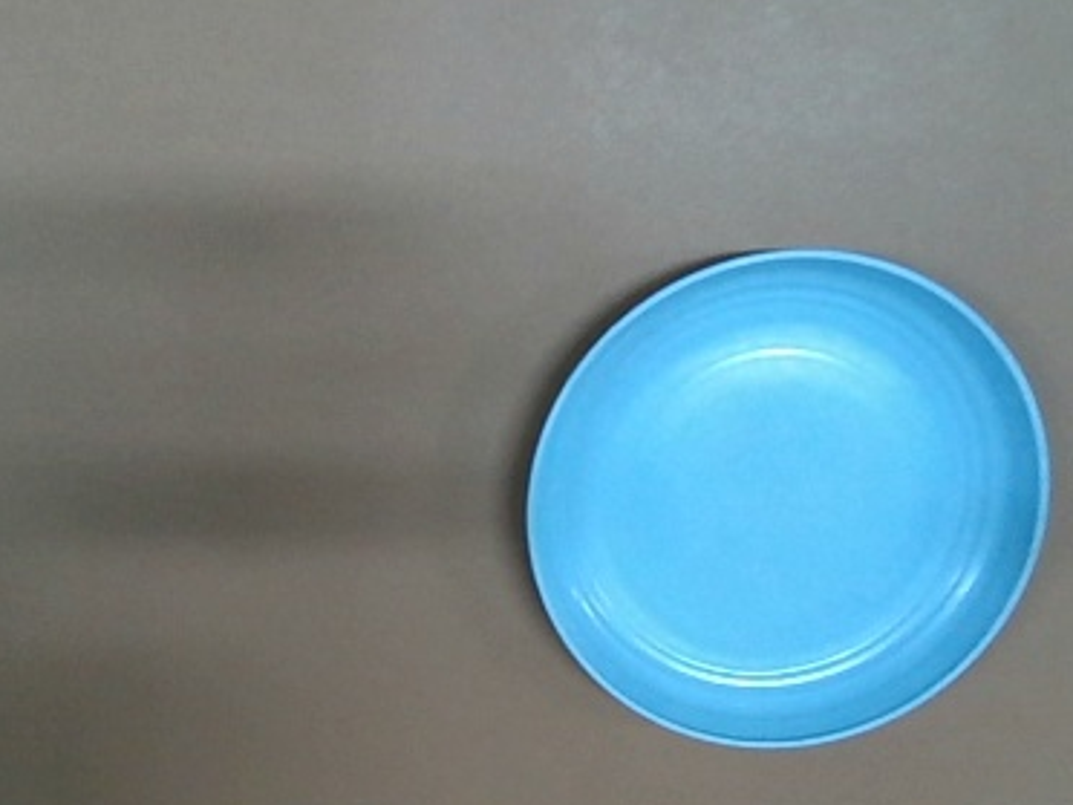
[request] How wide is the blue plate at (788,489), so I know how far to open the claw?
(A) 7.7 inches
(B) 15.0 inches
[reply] A
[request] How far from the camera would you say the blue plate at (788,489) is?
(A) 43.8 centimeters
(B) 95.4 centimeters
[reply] A
